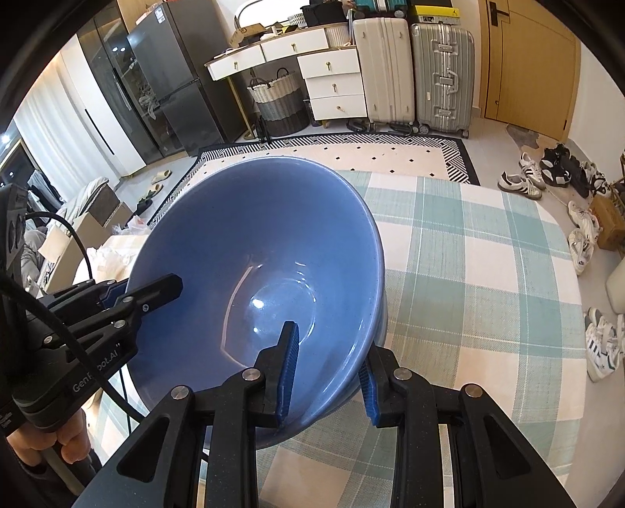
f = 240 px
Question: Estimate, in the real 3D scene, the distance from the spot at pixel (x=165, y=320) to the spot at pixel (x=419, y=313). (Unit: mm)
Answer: 228 mm.

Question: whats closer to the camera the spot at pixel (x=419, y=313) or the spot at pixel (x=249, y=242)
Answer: The spot at pixel (x=249, y=242).

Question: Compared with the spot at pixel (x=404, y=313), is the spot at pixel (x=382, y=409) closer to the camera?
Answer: Yes.

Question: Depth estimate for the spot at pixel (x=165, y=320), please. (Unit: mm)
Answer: 149 mm.

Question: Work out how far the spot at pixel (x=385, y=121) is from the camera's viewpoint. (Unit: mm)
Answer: 1179 mm.

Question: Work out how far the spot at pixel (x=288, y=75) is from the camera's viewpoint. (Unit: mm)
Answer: 1117 mm.

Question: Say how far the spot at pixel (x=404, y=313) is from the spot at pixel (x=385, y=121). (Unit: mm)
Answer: 1346 mm.

